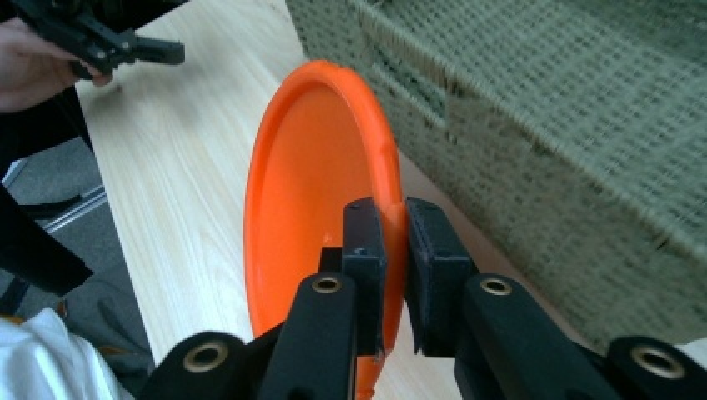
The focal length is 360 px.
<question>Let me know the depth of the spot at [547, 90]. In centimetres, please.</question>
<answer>I'd estimate 30.7 cm.</answer>
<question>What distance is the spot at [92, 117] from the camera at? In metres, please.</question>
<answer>About 0.424 m.</answer>
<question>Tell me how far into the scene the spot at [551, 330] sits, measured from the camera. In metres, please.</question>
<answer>0.058 m.</answer>
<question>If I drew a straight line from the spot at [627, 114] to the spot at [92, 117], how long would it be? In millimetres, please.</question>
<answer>They're about 543 mm apart.</answer>
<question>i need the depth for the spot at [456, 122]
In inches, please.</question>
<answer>I'd say 8.1 in.</answer>
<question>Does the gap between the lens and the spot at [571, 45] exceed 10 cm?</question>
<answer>Yep.</answer>
